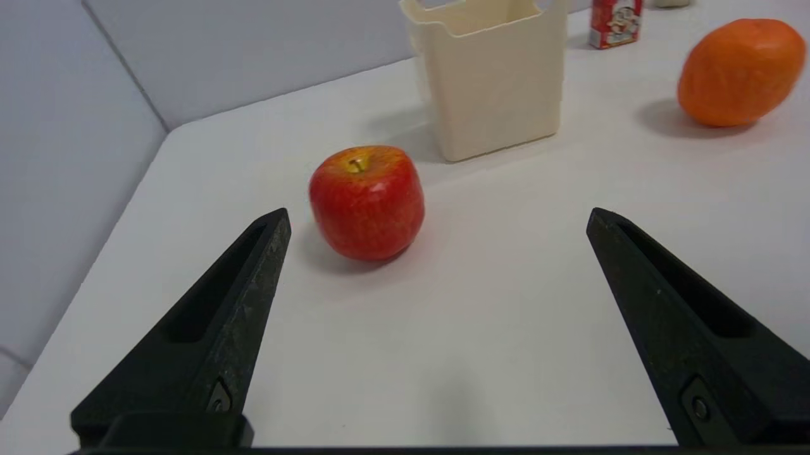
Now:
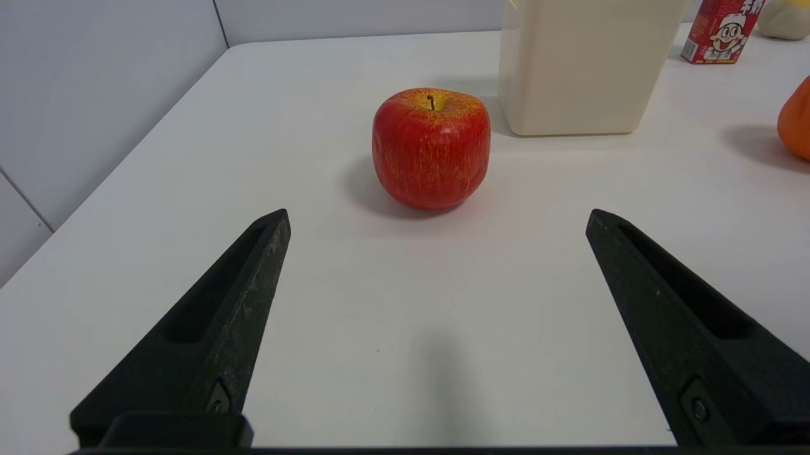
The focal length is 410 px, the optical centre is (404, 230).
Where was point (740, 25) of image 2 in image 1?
[631, 8]
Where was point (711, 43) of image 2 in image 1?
[610, 28]
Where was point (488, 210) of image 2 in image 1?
[436, 244]
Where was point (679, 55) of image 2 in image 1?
[587, 44]
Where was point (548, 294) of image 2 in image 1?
[503, 317]
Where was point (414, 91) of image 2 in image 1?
[340, 155]
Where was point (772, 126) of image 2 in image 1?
[672, 97]
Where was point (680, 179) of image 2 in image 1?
[604, 170]
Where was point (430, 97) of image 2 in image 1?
[353, 161]
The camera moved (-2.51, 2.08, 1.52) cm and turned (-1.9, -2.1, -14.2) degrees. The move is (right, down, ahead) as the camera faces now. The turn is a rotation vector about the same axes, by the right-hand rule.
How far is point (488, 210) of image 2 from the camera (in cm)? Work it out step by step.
Match in image 1: (436, 244)
Lens distortion: small
With the camera's turn undone = (436, 244) rotated by (1.9, 2.1, 14.2) degrees = (448, 240)
Disparity in x = 448 - 488 = -40 px
Pixels from centre = 448 - 404 = 44 px
Depth = (focal length * move right - pixels from centre * move ahead) / disparity = (410 * (-2.51) - 44 * 1.52) / (-40) = (-1029.1 - 66.88) / (-40) = -1095.98 / (-40) = 27.4 cm
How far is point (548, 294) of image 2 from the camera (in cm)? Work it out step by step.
Match in image 1: (503, 317)
Lens distortion: small
With the camera's turn undone = (503, 317) rotated by (1.9, 2.1, 14.2) degrees = (495, 327)
Disparity in x = 495 - 548 = -53 px
Pixels from centre = 495 - 404 = 91 px
Depth = (focal length * move right - pixels from centre * move ahead) / disparity = (410 * (-2.51) - 91 * 1.52) / (-53) = (-1029.1 - 138.32) / (-53) = -1167.42 / (-53) = 22.0 cm
